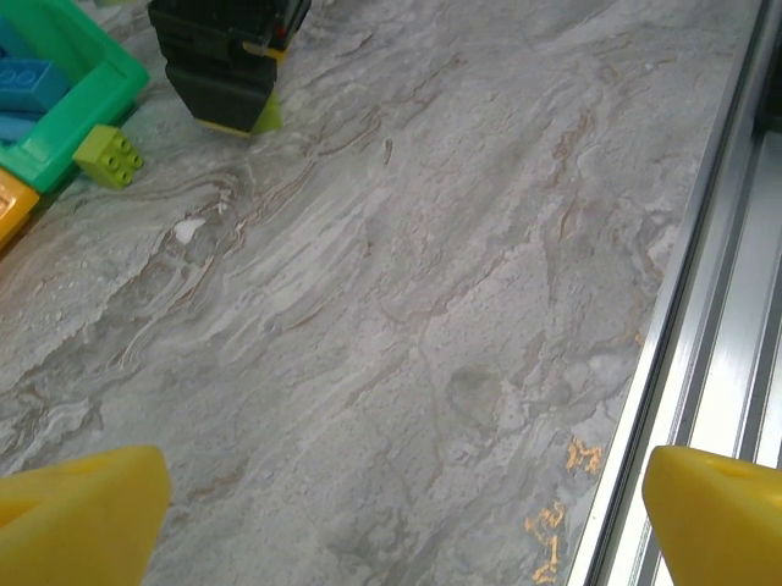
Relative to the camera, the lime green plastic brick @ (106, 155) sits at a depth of 0.324 m.
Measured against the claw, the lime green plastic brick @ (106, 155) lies left.
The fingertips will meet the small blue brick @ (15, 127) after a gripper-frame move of 0.273 m left, 0.034 m up and 0.279 m forward.
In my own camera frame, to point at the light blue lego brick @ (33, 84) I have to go up.
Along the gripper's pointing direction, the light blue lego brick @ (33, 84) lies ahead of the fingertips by 0.298 m.
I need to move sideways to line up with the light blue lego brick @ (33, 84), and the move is 0.264 m left.
